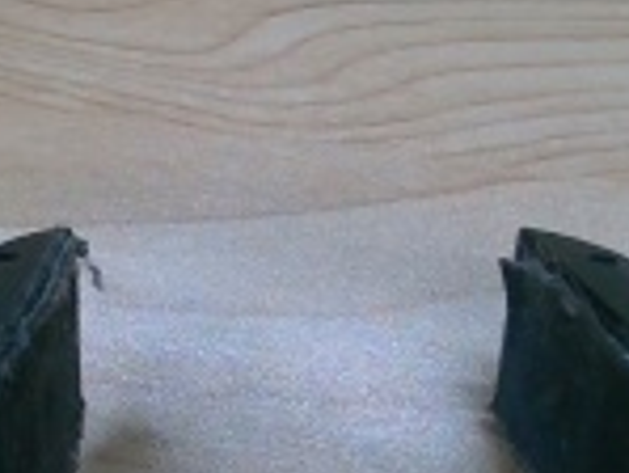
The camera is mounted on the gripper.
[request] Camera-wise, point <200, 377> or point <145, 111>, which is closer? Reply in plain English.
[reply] Point <200, 377>, by the look of it.
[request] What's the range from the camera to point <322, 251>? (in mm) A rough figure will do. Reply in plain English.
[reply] Depth: 123 mm.
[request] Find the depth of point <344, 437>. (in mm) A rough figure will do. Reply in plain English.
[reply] I'd estimate 109 mm.
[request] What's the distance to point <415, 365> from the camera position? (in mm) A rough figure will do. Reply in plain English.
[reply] Close to 114 mm.
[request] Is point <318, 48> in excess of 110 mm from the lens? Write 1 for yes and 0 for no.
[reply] 1
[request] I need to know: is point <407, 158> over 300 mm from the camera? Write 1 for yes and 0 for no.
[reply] 0
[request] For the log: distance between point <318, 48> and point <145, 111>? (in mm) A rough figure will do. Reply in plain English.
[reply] I'd say 28 mm.
